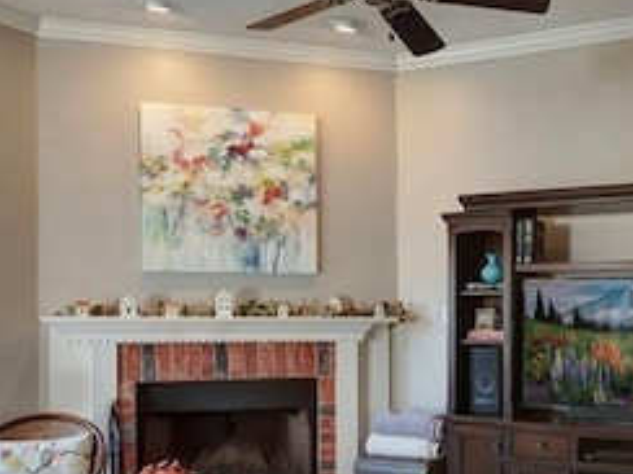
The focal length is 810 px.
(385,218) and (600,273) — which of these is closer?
(600,273)

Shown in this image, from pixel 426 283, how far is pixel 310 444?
4.36 ft

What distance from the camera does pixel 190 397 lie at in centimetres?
537

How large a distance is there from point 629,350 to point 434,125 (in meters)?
2.07

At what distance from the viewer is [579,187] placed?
4553mm

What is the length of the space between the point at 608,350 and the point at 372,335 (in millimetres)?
1707

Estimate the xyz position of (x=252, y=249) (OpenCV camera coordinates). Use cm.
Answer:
(-37, 10, 542)

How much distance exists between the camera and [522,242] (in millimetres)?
4607

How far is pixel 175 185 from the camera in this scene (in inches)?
214

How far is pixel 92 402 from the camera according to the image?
518 centimetres

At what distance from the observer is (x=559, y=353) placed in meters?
4.44

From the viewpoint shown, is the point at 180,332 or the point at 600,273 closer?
the point at 600,273

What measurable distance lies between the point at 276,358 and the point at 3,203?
1775mm

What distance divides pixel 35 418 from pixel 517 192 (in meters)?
2.95

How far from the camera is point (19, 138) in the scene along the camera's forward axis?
5.37 metres

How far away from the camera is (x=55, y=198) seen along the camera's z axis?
544cm

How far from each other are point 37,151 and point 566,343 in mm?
3353

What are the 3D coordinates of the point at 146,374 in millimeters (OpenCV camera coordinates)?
(-1004, 869, 5248)

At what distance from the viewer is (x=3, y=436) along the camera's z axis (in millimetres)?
4912

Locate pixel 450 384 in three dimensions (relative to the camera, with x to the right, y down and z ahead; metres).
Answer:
(0.79, 0.88, 4.70)
